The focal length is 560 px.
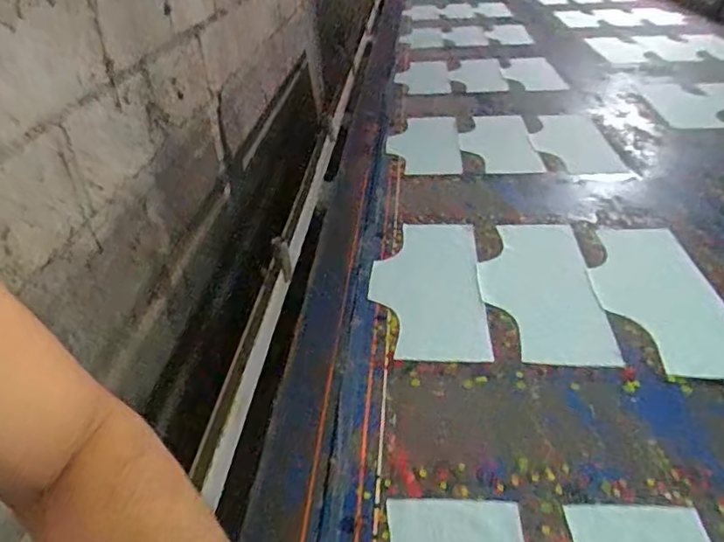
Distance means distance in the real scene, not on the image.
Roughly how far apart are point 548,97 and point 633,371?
3.644 feet

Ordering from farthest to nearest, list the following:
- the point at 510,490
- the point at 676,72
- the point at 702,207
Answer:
the point at 676,72, the point at 702,207, the point at 510,490

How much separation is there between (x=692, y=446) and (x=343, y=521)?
34.6 centimetres

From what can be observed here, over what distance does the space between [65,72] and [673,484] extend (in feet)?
3.71

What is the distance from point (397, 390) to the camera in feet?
2.01

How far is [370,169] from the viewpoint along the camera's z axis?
1.17 m

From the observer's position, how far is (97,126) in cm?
113.8

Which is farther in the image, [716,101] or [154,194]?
[716,101]

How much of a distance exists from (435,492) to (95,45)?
3.444ft

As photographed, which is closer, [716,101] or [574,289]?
[574,289]

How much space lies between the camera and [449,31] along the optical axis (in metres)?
2.19

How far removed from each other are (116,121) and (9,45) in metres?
0.34

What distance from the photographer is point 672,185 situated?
1.04 metres

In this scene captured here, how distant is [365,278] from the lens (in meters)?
0.79

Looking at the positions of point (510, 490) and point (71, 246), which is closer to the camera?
point (510, 490)

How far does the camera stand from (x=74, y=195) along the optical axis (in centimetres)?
102.0

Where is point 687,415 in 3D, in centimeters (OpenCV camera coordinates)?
(33.4, 14.8, 57.0)

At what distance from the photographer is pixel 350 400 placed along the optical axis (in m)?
0.61

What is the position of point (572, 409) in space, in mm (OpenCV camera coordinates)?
(218, 144, 576)

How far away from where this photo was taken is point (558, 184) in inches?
41.46

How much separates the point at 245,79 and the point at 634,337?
1.75 meters

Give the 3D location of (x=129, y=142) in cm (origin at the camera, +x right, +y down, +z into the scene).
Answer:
(-53.1, -29.3, 127.0)

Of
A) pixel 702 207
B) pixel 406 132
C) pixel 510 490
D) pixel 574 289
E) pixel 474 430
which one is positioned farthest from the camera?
pixel 406 132
